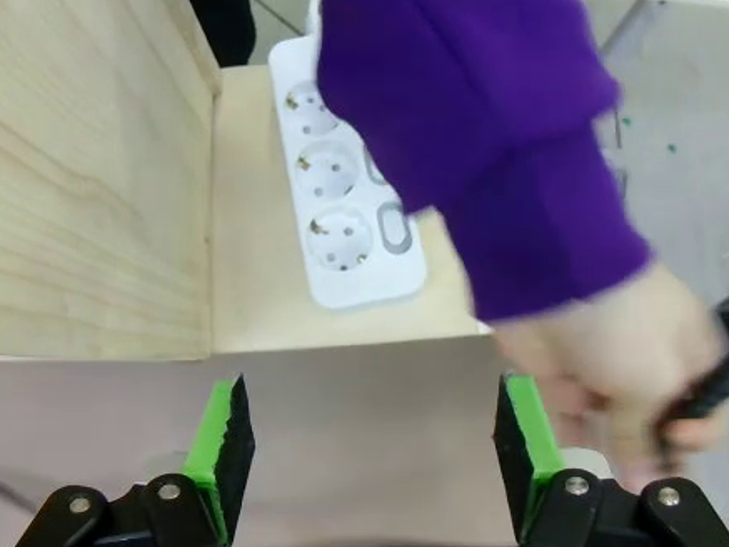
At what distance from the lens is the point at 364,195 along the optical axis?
0.349 metres

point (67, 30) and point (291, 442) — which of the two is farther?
point (291, 442)

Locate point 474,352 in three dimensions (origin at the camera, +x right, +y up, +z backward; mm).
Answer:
(79, -57, -427)

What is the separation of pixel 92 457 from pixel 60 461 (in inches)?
1.13

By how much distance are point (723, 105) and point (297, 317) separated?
157.3 cm

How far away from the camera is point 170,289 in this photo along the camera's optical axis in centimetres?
29.3

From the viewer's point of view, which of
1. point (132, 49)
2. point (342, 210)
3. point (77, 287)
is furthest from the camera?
point (342, 210)

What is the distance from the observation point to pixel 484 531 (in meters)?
0.409

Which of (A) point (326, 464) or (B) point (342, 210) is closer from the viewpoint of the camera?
(B) point (342, 210)

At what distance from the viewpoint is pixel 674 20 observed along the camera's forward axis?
4.868ft

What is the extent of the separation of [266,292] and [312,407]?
96mm

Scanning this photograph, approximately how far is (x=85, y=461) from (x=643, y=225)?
1.353 metres

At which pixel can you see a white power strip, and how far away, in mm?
[349, 200], 349 mm

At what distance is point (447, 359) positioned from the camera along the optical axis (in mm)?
426

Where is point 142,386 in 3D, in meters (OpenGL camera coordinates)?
(-0.163, -0.084, -0.418)

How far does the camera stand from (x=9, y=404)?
1.354 feet

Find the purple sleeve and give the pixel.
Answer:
(466, 57)

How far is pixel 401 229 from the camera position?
347mm

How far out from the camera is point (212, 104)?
0.394m
